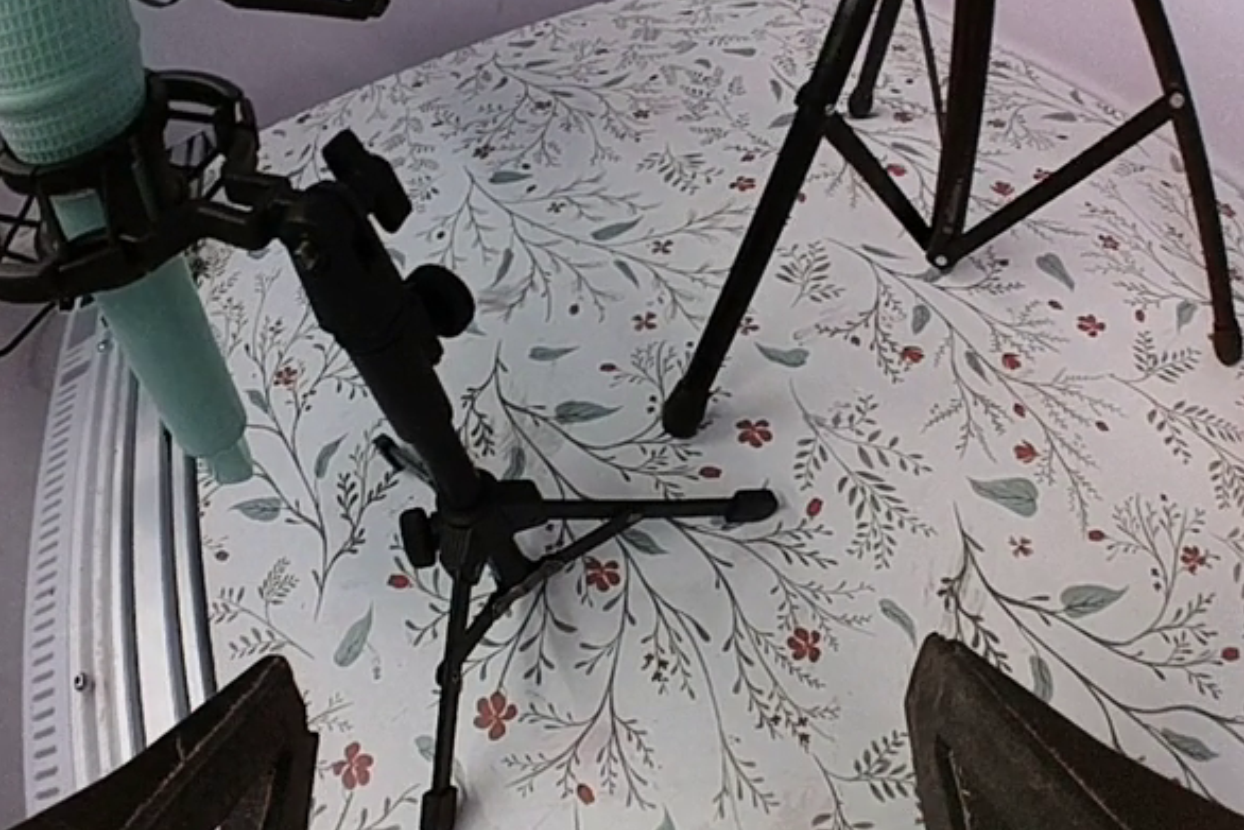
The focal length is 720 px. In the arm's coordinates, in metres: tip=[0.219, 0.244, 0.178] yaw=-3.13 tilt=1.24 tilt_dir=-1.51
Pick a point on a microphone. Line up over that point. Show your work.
Microphone: at (58, 73)
Going straight down, the gripper lands at: (685, 824)
Offset right in the image ≈ -0.112 m
Offset up in the image ≈ 0.101 m
Image right, in the arm's axes = (cos(yaw), sin(yaw)) = (cos(-3.13), sin(-3.13)) = (-1.000, -0.012)
Image up, in the arm's axes = (-sin(yaw), cos(yaw)) = (0.012, -1.000)
Move = offset right · image right + offset up · image up = -0.112 · (-1.000, -0.012) + 0.101 · (0.012, -1.000) = (0.113, -0.100) m
New position = tip + move = (0.219, 0.244) + (0.113, -0.100) = (0.332, 0.144) m
Length of the move = √(0.113² + (-0.100)²) = 0.151 m
Lined up to begin with (within 0.02 m)? 0.151 ≥ 0.02, so no
